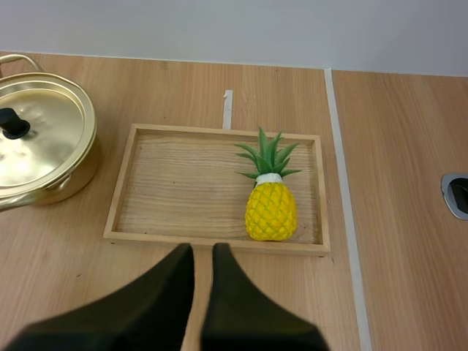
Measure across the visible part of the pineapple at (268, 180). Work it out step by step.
Real size ≈ 11.9 cm
Endpoints: (266, 137), (272, 240)
Apparent size = sqrt((272 - 266)^2 + (240 - 137)^2) = 103 px
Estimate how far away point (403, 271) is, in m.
0.339
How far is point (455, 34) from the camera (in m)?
0.408
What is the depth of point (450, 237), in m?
0.358
